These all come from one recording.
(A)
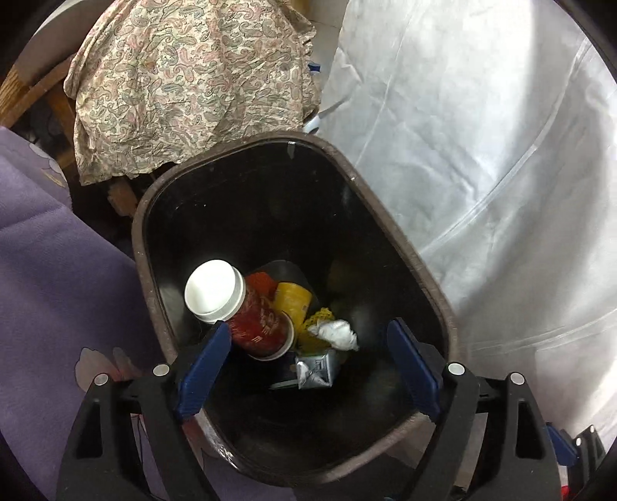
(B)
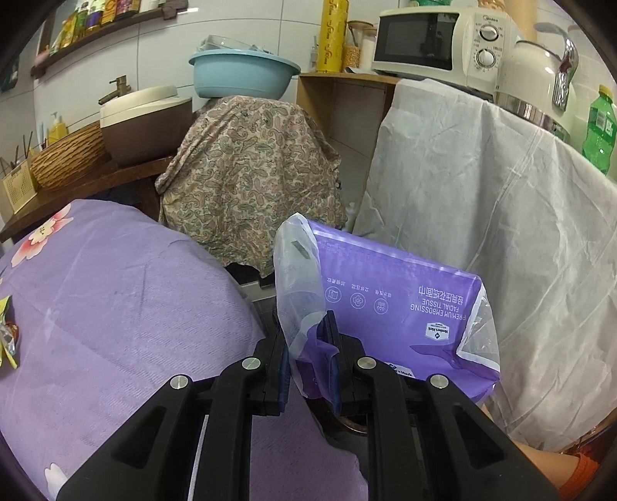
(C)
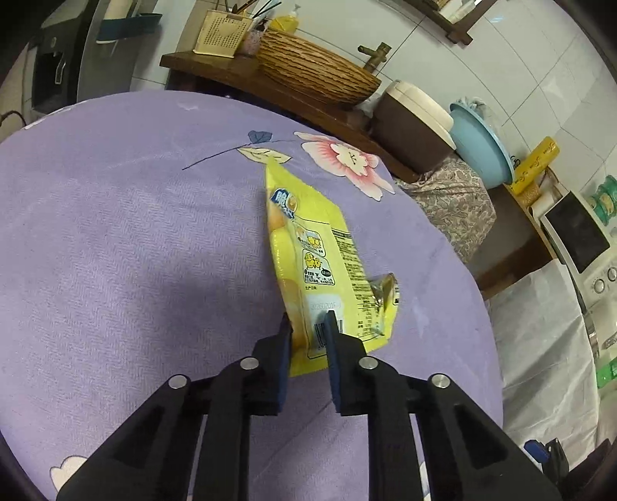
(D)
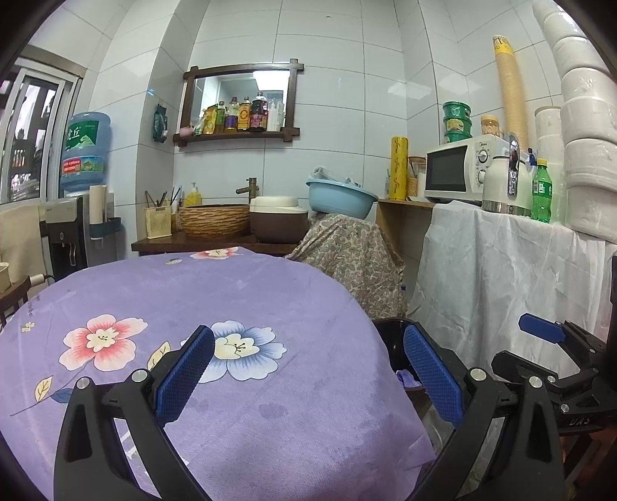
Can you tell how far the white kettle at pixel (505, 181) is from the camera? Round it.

~17 inches

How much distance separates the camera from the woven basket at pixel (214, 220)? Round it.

~36 inches

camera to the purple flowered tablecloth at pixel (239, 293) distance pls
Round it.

~18 inches

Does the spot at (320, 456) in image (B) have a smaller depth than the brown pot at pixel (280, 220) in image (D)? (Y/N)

Y

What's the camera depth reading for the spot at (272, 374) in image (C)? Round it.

~3 inches

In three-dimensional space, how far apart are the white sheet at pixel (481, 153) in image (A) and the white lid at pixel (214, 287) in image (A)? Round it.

~11 inches

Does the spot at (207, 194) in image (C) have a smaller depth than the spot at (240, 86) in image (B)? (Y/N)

Y

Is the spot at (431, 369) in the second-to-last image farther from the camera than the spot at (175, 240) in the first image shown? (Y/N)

N

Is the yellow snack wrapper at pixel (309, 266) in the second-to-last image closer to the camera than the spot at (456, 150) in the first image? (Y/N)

Y

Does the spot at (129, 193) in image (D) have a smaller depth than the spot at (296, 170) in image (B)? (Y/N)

N

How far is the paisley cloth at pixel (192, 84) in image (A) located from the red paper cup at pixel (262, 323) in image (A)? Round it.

~18 inches

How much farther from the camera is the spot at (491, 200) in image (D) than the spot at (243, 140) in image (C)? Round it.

11 inches

